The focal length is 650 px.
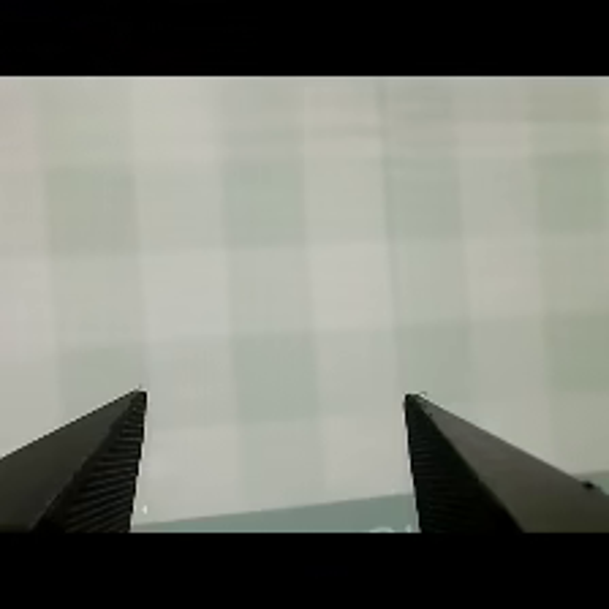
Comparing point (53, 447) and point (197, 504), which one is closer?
point (53, 447)

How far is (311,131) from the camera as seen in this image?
1.017ft

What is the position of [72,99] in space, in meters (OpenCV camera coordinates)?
(-0.095, -0.097, 0.293)

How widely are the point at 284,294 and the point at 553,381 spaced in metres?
0.145

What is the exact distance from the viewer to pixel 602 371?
0.337 m

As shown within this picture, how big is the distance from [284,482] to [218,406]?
48 mm

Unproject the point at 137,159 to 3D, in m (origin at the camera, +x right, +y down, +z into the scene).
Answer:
(-0.067, -0.071, 0.297)

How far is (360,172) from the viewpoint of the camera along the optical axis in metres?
0.315

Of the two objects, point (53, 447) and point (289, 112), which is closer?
point (53, 447)

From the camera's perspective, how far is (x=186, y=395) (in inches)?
11.96

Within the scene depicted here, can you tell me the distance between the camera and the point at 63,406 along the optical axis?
0.966ft

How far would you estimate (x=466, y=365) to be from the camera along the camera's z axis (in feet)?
1.069

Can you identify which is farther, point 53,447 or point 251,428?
point 251,428

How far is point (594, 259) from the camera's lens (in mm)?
338

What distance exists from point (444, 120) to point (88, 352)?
0.203m

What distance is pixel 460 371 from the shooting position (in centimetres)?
32.5

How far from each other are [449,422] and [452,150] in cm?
24.6

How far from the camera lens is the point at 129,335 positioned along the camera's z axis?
0.982 ft

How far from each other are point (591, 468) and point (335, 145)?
208 mm

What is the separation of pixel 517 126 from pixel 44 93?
0.227 meters

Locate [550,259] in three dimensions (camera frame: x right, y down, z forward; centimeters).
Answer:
(13.6, -2.8, 33.4)
